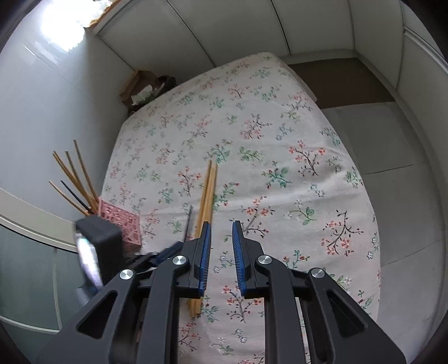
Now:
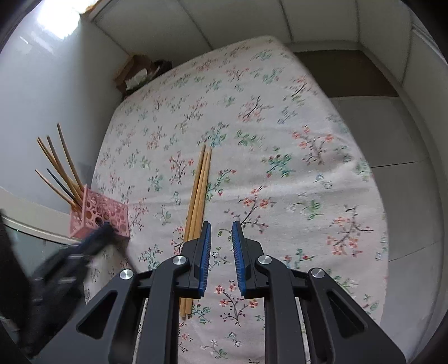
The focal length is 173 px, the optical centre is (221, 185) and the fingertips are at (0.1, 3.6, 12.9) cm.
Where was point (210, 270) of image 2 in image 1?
[218, 272]
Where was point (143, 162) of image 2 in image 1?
[153, 176]
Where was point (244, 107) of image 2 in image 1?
[246, 125]
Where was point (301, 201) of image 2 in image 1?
[297, 208]
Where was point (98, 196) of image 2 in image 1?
[111, 207]
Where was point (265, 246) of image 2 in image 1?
[266, 248]
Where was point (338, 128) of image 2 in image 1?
[331, 141]
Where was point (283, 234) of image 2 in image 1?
[282, 238]
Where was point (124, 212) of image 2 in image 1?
[136, 222]
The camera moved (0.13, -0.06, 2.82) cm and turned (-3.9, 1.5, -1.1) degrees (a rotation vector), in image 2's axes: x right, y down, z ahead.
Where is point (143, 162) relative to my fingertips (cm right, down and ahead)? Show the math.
Same point in image 1: (153, 176)
Lens distortion: small
Without the rotation = (153, 176) rotated by (3.9, -1.5, 1.1) degrees = (148, 163)
Parallax in x = 148 - 143 = 5 px, too small to triangulate
Depth by eye ≈ 32.0 cm
Right of the camera ≈ -15.7 cm
Down from the camera ≈ -4.7 cm
Offset = (right, down, depth) - fingertips = (-15.7, -4.7, 32.0) - (0.1, 3.6, 12.9) = (-15.8, -8.3, 19.1) cm
Between the fingers? no
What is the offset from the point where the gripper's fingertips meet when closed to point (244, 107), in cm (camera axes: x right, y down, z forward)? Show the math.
Same point in image 1: (246, 125)
Lens distortion: small
Without the rotation = (246, 125) rotated by (3.9, -1.5, 1.1) degrees = (243, 112)
Parallax in y = 112 - 107 = 5 px, too small to triangulate
Depth by eye ≈ 25.5 cm
Right of the camera ≈ 3.8 cm
Down from the camera ≈ -12.5 cm
Offset = (right, down, depth) - fingertips = (3.8, -12.5, 25.5) - (0.1, 3.6, 12.9) = (3.7, -16.1, 12.6) cm
Between the fingers? no
